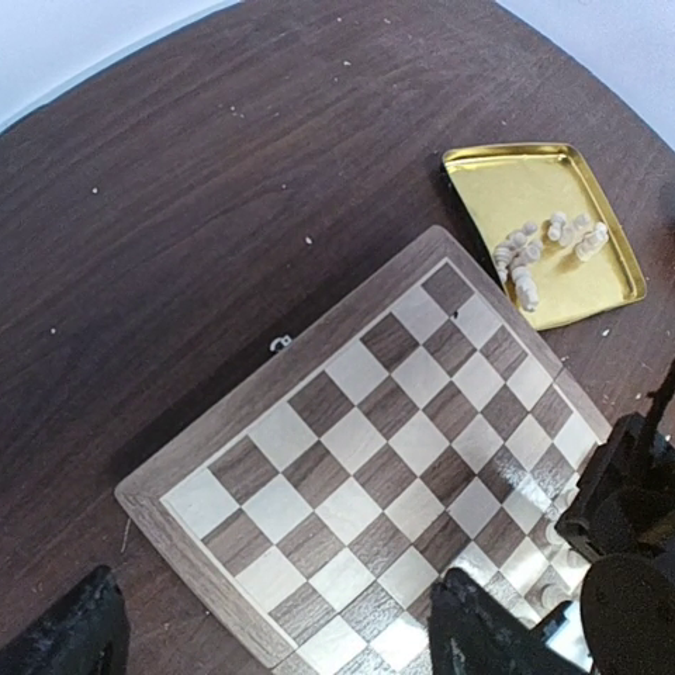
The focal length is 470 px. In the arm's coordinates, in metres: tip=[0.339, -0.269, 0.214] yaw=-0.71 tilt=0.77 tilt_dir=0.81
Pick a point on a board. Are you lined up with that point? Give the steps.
Board: pixel (412, 443)
Spot straight below the gripper: (264, 546)
Gap right in the picture ≈ 0.091 m
Gap up in the picture ≈ 0.060 m
Picture right, in the arm's axes = (cos(yaw), sin(yaw)) = (cos(-0.71), sin(-0.71)) = (0.758, -0.652)
Picture up, in the arm's axes = (-sin(yaw), cos(yaw)) = (0.652, 0.758)
Move = gap right × picture right + gap up × picture up = 0.091 × (0.758, -0.652) + 0.060 × (0.652, 0.758) = (0.108, -0.014) m
Goal = tip + move = (0.339, -0.269) + (0.108, -0.014) = (0.447, -0.283) m
Length of the move = √(0.108² + (-0.014)²) = 0.109 m
Lined up (within 0.02 m)? 0.109 ≥ 0.02, so no
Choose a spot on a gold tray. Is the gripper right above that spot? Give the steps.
Gold tray: pixel (509, 186)
Spot straight below the gripper: (264, 546)
Gap right in the picture ≈ 0.221 m
Gap up in the picture ≈ 0.293 m
Picture right, in the arm's axes = (cos(yaw), sin(yaw)) = (cos(-0.71), sin(-0.71)) = (0.758, -0.652)
Picture up, in the arm's axes = (-sin(yaw), cos(yaw)) = (0.652, 0.758)
Move = gap right × picture right + gap up × picture up = 0.221 × (0.758, -0.652) + 0.293 × (0.652, 0.758) = (0.359, 0.078) m
Goal = tip + move = (0.339, -0.269) + (0.359, 0.078) = (0.698, -0.191) m
Length of the move = √(0.359² + 0.078²) = 0.367 m
Lined up (within 0.02 m)? 0.367 ≥ 0.02, so no
